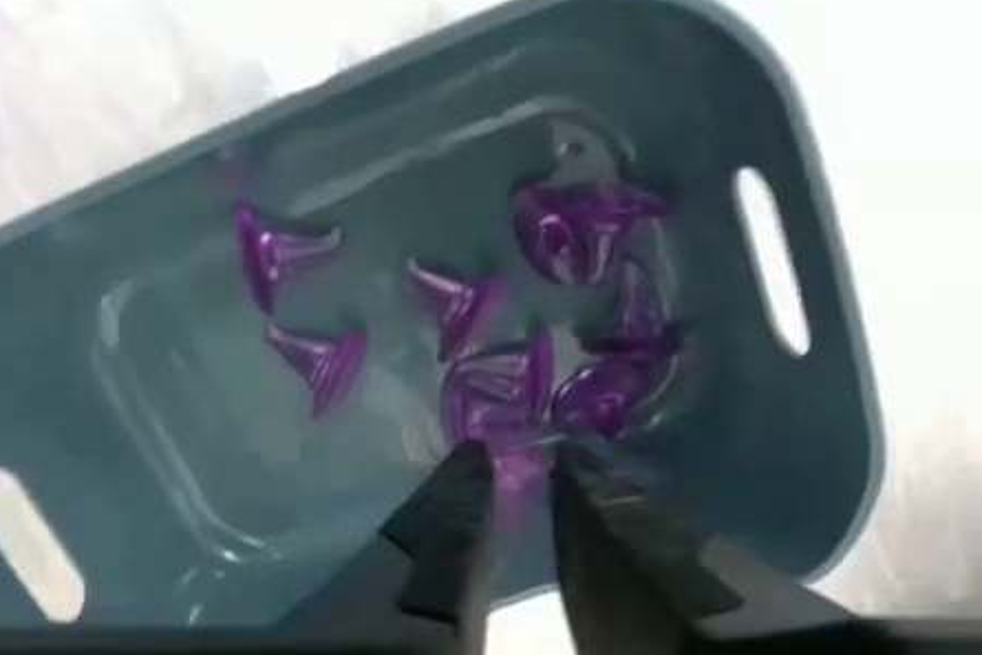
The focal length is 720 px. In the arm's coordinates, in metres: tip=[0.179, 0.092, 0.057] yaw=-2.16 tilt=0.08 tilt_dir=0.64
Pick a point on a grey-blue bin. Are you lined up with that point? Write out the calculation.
Grey-blue bin: pixel (29, 364)
Going straight down, the gripper lands at: (536, 361)
Gap right in the image ≈ -0.100 m
Gap up in the image ≈ 0.006 m
Image right, in the arm's axes = (cos(yaw), sin(yaw)) = (cos(-2.16), sin(-2.16)) = (-0.556, -0.831)
Image up, in the arm's axes = (-sin(yaw), cos(yaw)) = (0.831, -0.556)
Move = gap right × image right + gap up × image up = -0.100 × (-0.556, -0.831) + 0.006 × (0.831, -0.556) = (0.061, 0.080) m
Goal = tip + move = (0.179, 0.092) + (0.061, 0.080) = (0.240, 0.172) m
Distance to move = √(0.061² + 0.080²) = 0.101 m
Lined up (within 0.02 m)? 0.101 ≥ 0.02, so no
